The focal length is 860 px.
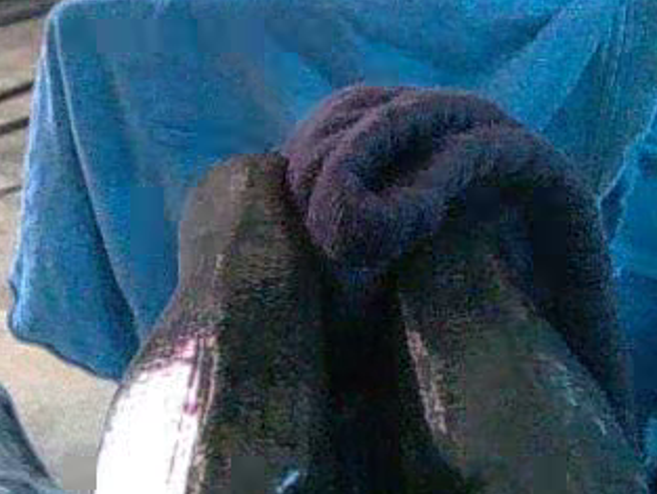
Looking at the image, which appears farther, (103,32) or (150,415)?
(103,32)

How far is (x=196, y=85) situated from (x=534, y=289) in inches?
7.62

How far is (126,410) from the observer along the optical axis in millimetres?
63

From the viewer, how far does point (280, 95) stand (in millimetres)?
248

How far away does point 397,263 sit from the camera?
0.070 metres

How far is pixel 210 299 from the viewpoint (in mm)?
65

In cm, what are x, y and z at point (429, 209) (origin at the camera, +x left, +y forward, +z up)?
(-0.8, 6.9, 0.3)

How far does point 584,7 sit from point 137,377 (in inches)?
7.18

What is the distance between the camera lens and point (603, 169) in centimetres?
21.6

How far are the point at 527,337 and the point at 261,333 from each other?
2.0 centimetres

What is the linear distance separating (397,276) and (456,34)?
166mm

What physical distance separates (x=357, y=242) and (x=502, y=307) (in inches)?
0.47

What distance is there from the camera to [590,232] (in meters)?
0.082

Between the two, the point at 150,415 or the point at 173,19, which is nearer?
the point at 150,415

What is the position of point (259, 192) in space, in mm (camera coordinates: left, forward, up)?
(6, 76, 5)

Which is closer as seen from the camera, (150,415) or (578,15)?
(150,415)

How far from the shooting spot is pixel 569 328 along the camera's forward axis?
0.083 meters

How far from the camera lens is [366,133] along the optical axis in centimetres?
7.3

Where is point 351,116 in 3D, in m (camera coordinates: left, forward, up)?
(-0.002, 0.078, 0.012)

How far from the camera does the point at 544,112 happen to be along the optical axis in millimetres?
219

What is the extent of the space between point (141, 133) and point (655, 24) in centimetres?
15.3
